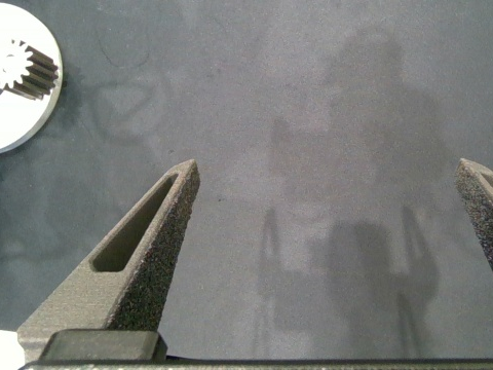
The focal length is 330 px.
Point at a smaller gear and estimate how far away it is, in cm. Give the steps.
Location: (21, 68)
Edges: (10, 91), (32, 47)
Size in pixels = sqrt((32 - 10)^2 + (91 - 47)^2) = 49 px
Real size: about 3.8 cm
Depth = focal length * real size / size in pixels = 330 * 3.8 / 49 = 25.6 cm
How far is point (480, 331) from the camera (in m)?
0.232
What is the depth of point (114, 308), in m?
0.069
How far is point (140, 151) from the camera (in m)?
0.278
